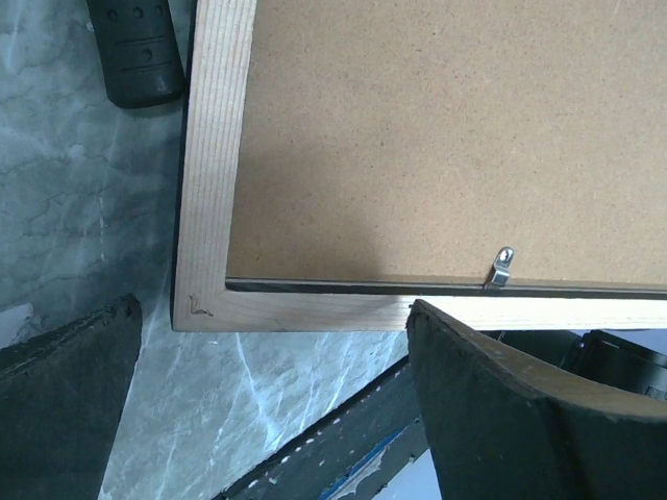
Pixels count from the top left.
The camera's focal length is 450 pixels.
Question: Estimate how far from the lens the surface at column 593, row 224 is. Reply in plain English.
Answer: From the lens, the surface at column 593, row 224 is about 19.5 cm away.

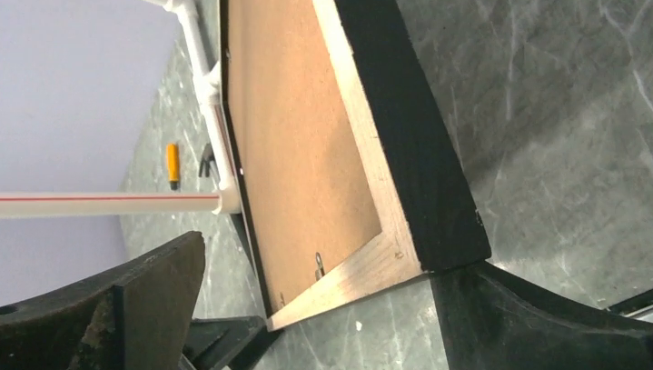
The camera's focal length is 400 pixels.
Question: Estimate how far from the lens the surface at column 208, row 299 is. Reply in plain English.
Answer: From the lens, the surface at column 208, row 299 is about 66.1 cm away.

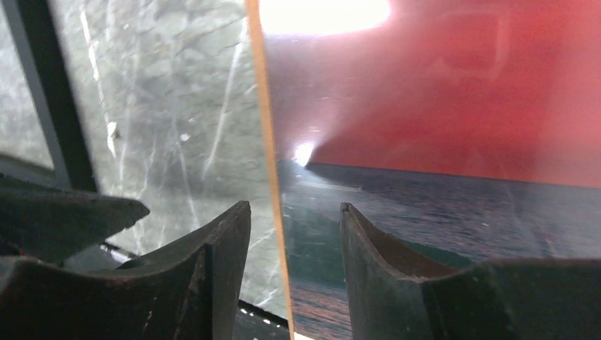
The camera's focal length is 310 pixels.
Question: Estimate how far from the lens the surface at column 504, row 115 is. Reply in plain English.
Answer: From the lens, the surface at column 504, row 115 is about 12.6 cm away.

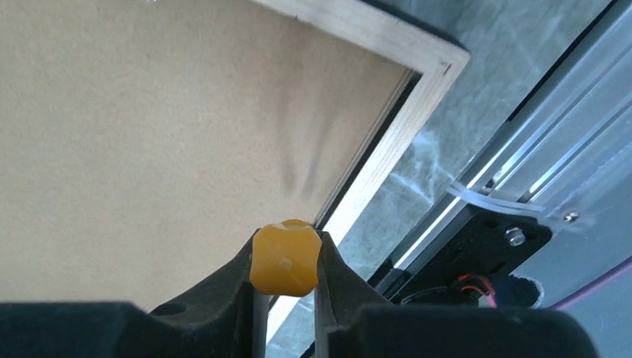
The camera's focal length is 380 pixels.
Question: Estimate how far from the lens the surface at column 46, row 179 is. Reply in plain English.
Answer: From the lens, the surface at column 46, row 179 is about 19.6 cm away.

